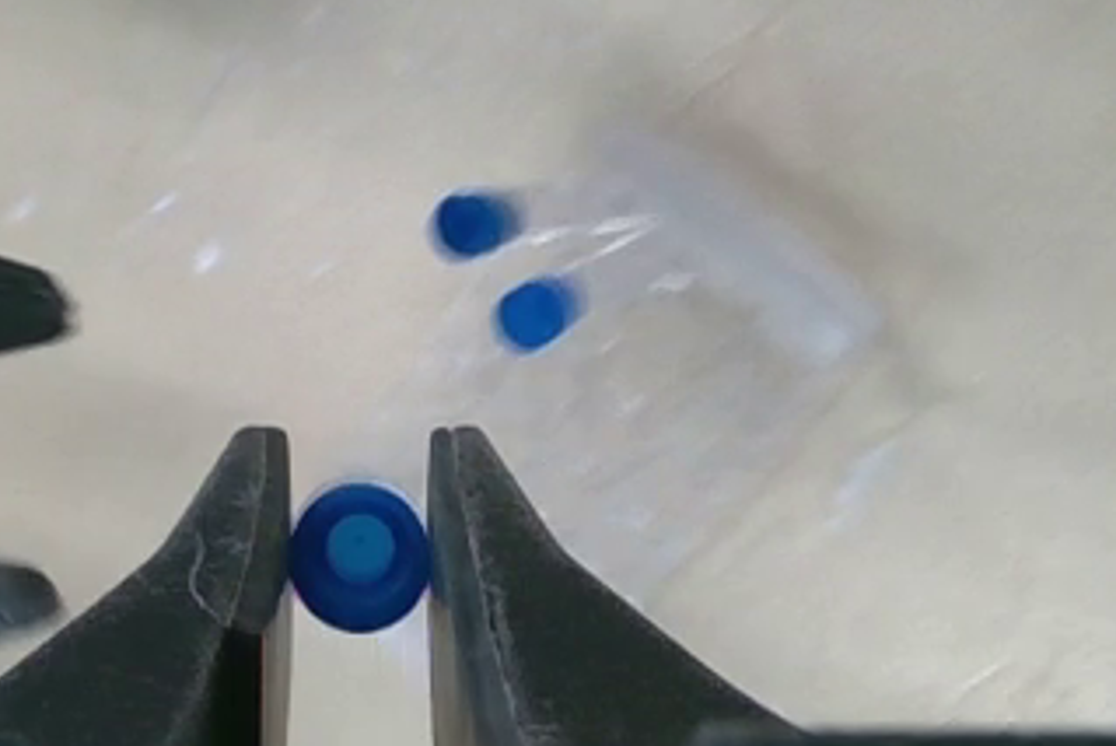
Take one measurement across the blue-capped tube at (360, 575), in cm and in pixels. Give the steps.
True span ≈ 1.2 cm
Opposite edges: (360, 485), (360, 632)
Span in pixels = 632 - 485 = 147 px
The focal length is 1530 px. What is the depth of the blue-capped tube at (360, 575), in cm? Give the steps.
Distance = focal length × true span / span in pixels = 1530 × 1.2 / 147 = 12.5 cm
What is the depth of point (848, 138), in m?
0.345
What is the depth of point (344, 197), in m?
0.412
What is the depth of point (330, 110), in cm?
41.2
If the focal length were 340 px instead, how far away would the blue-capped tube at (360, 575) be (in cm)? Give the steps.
Distance = focal length × true span / span in pixels = 340 × 1.2 / 147 = 2.8 cm
